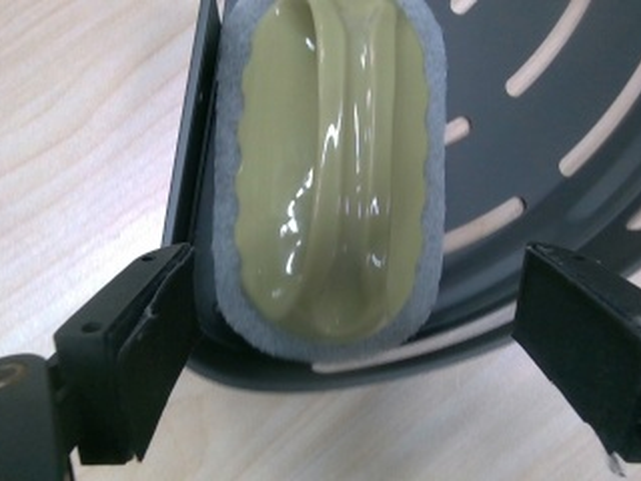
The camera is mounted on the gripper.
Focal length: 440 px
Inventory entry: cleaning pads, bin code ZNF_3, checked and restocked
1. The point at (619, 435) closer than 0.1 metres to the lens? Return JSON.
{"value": true}
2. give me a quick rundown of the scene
A sponge scrubber with a shiny olive-green plastic handle and a grey pad sits in a dark slotted basket or tray. The basket rests on a light wood-grain surface. Black gripper fingers come in from the left and right edges.
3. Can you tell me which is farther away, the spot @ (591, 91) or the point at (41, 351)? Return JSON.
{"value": "spot @ (591, 91)"}
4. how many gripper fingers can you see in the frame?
Two gripper fingers are visible, one on each side.
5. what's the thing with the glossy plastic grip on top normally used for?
It looks like a scrubbing sponge, normally used for cleaning surfaces or dishes.
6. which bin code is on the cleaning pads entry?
ZNF_3
